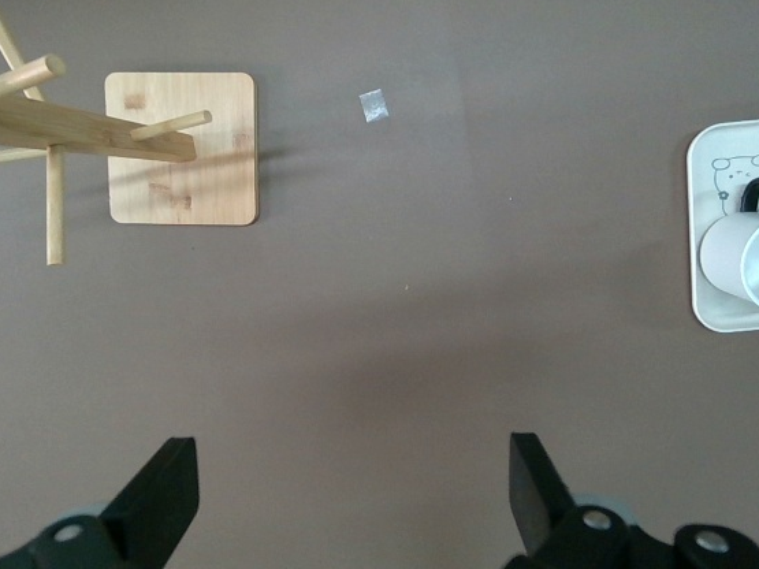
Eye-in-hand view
### In a straight line, how far is the wooden peg @ x=40, y=70 from the fingertips?
About 21.6 centimetres

